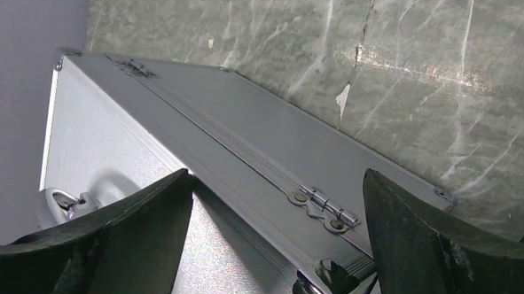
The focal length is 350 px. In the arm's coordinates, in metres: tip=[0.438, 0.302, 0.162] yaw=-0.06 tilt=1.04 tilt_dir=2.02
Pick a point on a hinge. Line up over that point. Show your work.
Hinge: pixel (324, 208)
Where the gripper would land: (406, 156)
Error right in the picture ≈ 0.009 m, ignoring height (the point only appears left of the landing spot because of the viewpoint)
Error up in the picture ≈ -0.016 m
Picture right, in the arm's axes = (cos(yaw), sin(yaw)) = (cos(-0.06), sin(-0.06)) = (0.998, -0.060)
Picture up, in the arm's axes = (-sin(yaw), cos(yaw)) = (0.060, 0.998)
Move = error right × picture right + error up × picture up = 0.009 × (0.998, -0.060) + (-0.016) × (0.060, 0.998) = (0.008, -0.017) m
Target = tip + move = (0.438, 0.302) + (0.008, -0.017) = (0.446, 0.285) m
Distance to move = √(0.008² + (-0.017)²) = 0.019 m
Already lined up (within 0.02 m)? 0.019 < 0.02, so yes
